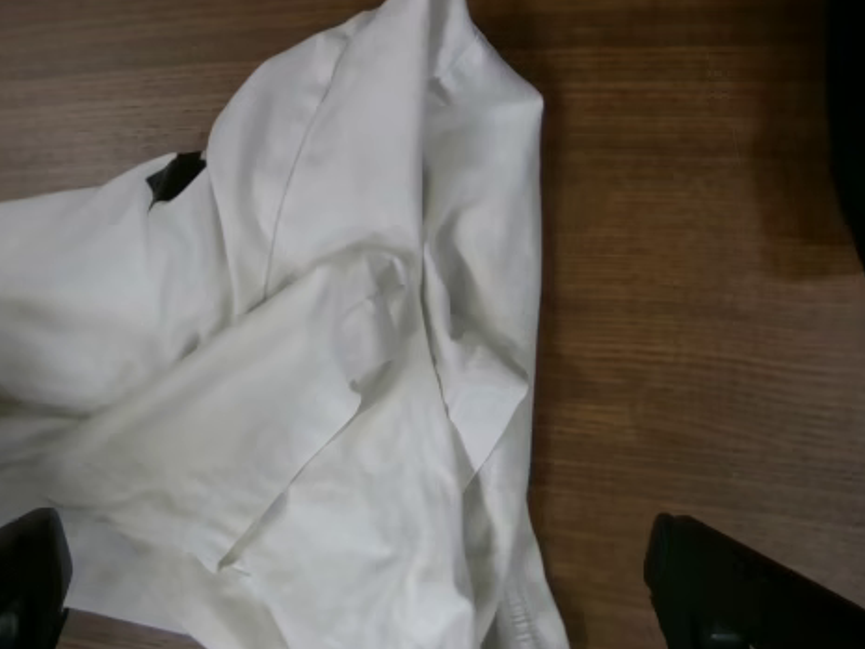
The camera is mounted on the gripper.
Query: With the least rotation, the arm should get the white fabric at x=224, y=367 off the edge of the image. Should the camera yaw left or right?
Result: right
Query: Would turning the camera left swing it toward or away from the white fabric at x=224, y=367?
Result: toward
